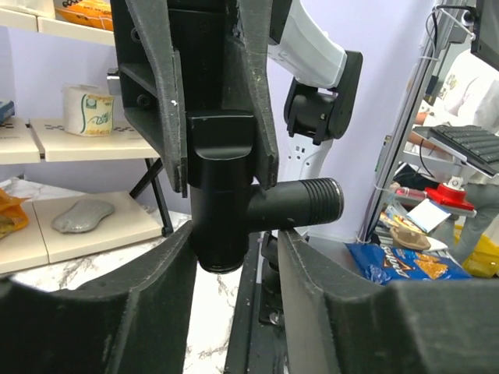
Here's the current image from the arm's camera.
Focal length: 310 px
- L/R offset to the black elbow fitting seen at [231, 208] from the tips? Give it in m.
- 0.001 m to the left
